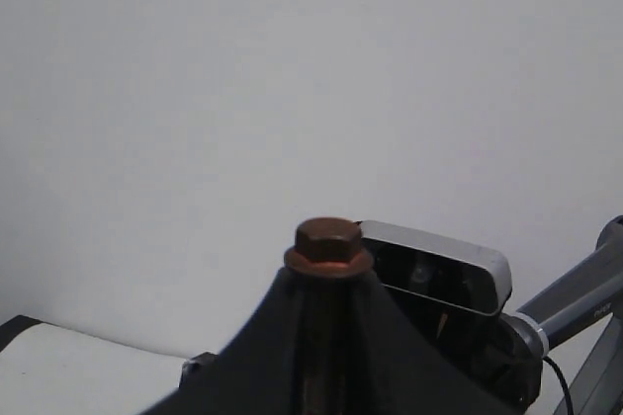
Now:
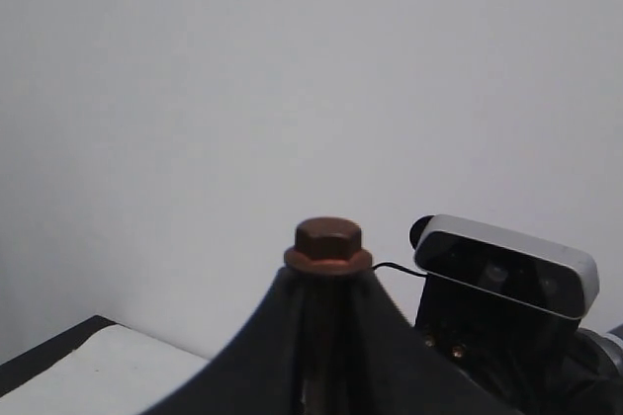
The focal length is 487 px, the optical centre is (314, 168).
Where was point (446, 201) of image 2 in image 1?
[371, 183]
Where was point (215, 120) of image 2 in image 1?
[135, 109]
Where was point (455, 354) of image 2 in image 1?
hidden
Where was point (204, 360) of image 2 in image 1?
[138, 351]
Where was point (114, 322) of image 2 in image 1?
[39, 321]
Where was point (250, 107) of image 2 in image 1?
[172, 95]
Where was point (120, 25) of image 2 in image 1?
[23, 9]
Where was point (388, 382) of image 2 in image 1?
on the gripper
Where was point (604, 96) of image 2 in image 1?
[511, 81]
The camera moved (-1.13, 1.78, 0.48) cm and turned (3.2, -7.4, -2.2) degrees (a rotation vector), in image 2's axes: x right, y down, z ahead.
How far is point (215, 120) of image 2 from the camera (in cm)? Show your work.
Same point in image 1: (135, 109)
Lens distortion: small
Without the rotation = (135, 109) rotated by (-3.2, 7.4, 2.2) degrees = (206, 133)
Parallax in y = 133 - 120 = 13 px
Pixels from centre = 133 - 168 = -35 px
Depth = (focal length × move down - pixels from centre × move ahead) / parallax = (487 × 1.78 - (-35) × 0.48) / 13 = (866.86 - (-16.8)) / 13 = 883.66 / 13 = 68.0 cm
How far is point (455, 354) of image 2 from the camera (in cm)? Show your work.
Same point in image 1: hidden, so can't triangulate
Estimated depth ≈ 21.3 cm
